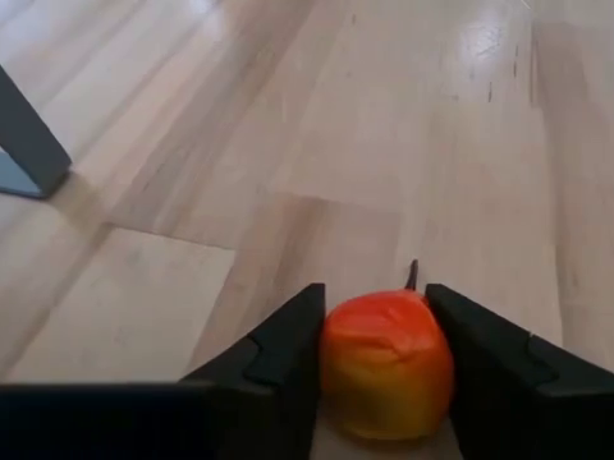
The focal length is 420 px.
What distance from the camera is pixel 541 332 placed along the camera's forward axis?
10.6 centimetres

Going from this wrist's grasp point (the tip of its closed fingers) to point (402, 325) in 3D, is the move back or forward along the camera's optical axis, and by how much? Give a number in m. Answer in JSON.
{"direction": "back", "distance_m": 0.026}

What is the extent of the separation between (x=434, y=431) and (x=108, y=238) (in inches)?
4.29

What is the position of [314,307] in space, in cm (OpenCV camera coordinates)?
(0.2, 1.7, 8.9)

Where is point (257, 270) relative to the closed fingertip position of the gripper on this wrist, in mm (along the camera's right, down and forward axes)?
(-33, -8, 16)

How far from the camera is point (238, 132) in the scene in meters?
0.162

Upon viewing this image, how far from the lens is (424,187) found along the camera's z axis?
140 mm

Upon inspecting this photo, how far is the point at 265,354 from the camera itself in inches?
2.67

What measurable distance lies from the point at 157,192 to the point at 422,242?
0.295ft

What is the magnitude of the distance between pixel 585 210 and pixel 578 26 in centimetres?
13.0

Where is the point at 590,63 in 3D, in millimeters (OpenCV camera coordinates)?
(131, -77, 180)

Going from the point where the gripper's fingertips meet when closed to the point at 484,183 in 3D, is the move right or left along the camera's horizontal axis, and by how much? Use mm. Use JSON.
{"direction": "right", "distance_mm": 43}

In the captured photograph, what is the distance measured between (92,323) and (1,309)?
0.027 meters

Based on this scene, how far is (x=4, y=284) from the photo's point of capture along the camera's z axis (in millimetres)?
126

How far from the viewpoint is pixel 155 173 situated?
150mm

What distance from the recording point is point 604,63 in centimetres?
18.1

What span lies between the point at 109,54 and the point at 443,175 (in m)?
0.163

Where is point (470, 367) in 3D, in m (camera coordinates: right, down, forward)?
(0.031, 0.026, 0.076)

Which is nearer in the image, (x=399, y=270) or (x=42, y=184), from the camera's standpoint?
(x=399, y=270)

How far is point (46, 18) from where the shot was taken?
22.3cm

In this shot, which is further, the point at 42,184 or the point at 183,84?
the point at 183,84

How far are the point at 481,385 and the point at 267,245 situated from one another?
7.5 centimetres

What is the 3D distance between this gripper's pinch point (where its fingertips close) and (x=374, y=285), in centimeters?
1.1

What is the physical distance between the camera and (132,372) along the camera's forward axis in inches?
4.24

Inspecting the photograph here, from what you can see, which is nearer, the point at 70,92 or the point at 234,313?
the point at 234,313

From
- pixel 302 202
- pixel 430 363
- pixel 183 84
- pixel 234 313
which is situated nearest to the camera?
pixel 430 363

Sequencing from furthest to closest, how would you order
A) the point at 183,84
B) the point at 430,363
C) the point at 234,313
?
1. the point at 183,84
2. the point at 234,313
3. the point at 430,363
